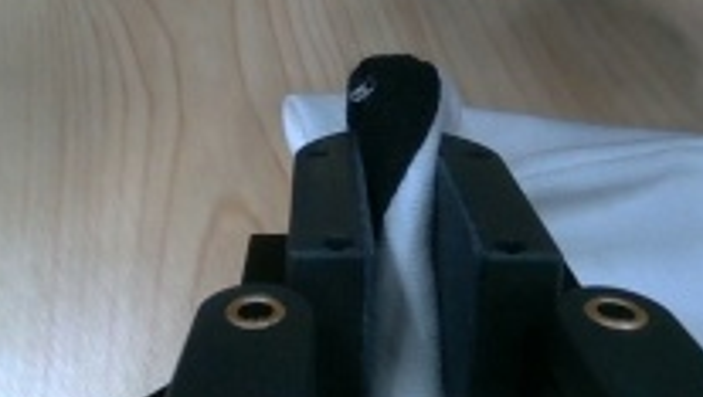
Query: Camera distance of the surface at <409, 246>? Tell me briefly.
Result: Around 9.4 centimetres.
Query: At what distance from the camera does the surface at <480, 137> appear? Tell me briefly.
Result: 12.7 centimetres or so.
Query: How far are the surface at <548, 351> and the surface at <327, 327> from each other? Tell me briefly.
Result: Around 2.1 centimetres.
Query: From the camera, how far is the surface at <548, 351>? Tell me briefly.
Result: That's 7.1 centimetres.
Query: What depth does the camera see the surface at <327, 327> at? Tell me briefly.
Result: That's 7.4 centimetres.
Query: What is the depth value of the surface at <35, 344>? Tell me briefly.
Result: Its depth is about 11.6 centimetres.
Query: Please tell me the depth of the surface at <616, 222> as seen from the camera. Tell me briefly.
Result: 11.2 centimetres.
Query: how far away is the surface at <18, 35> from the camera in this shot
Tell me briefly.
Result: Its depth is about 14.8 centimetres.
